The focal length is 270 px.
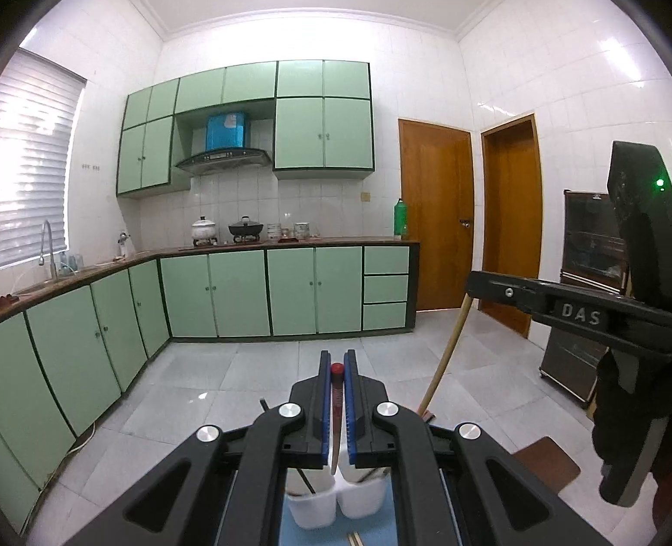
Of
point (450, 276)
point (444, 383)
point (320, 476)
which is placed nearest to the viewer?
point (320, 476)

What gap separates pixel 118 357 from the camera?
1136mm

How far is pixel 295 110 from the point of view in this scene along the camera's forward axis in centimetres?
178.5

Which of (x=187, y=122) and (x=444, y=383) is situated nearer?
(x=444, y=383)

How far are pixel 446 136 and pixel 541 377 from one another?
7.879ft

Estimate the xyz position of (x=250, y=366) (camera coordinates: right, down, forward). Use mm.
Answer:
(-583, 626, 1649)

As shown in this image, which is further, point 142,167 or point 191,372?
point 142,167

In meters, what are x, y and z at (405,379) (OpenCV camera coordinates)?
(0.423, 0.645, 1.489)

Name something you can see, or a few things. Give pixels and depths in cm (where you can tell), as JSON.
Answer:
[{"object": "chopstick", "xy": [445, 354]}, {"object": "blue mat", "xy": [319, 541]}, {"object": "red-handled utensil", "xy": [337, 387]}, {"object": "white two-cup utensil holder", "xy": [335, 498], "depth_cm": 25.7}]

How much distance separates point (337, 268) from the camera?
1.980 metres

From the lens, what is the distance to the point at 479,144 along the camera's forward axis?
7.681ft

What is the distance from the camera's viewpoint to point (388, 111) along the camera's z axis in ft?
7.414

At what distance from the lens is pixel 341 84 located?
1.770m

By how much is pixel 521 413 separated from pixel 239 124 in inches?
112.11

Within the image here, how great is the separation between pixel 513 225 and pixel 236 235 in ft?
8.485

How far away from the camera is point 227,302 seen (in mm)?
1939

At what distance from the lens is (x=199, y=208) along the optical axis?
7.372 ft

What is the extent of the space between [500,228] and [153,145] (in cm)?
342.6
